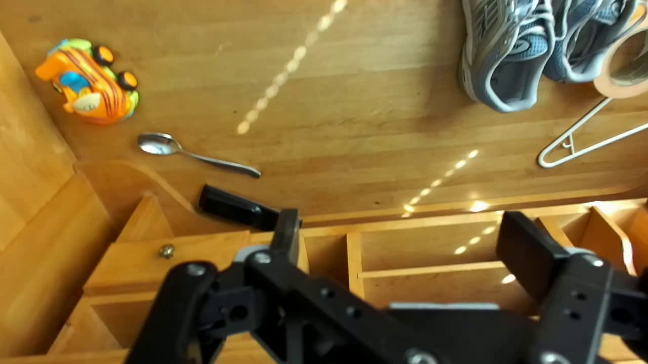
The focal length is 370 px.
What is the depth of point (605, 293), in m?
0.093
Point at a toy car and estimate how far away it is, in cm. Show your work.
Position in the image: (91, 83)
Endpoints: (63, 107), (113, 62)
Apparent size = sqrt((113 - 63)^2 + (107 - 62)^2) = 67 px
Actual size: about 9.5 cm
Distance from the camera = focal length * actual size / apparent size = 370 * 9.5 / 67 = 52.5 cm
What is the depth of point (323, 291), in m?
0.092
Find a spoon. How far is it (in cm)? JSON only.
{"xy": [202, 156], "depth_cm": 64.1}
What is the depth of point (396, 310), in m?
0.097
